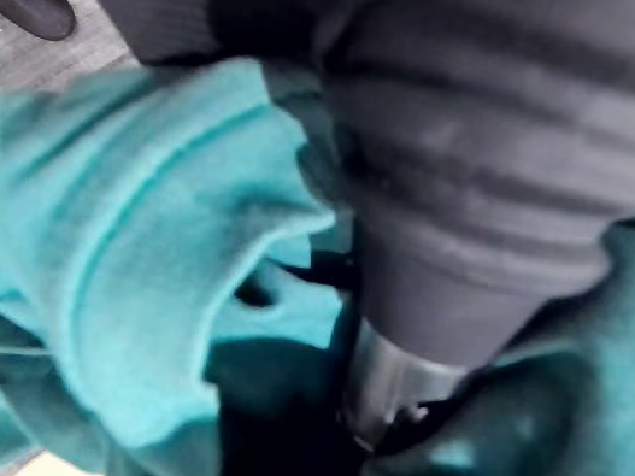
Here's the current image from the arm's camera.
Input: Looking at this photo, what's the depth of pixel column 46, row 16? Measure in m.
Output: ~0.591 m
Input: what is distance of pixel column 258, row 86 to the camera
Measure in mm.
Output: ~66 mm
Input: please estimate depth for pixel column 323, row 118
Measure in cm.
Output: ~6.7 cm
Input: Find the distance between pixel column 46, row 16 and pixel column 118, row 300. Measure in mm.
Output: ~722 mm
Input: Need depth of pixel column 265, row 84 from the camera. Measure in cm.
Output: ~6.6 cm
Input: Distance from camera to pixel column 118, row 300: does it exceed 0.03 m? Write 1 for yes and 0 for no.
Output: 1
